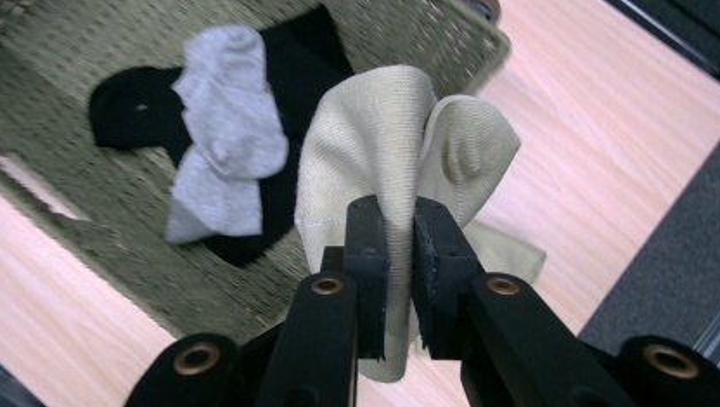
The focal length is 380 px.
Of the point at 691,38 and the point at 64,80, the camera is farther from the point at 691,38.
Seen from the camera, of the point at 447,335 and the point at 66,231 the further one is the point at 66,231.
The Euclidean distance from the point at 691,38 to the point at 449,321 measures 134 centimetres.
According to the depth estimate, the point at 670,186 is 34 centimetres from the camera.
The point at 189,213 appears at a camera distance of 31 centimetres.
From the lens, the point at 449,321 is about 7 centimetres away.
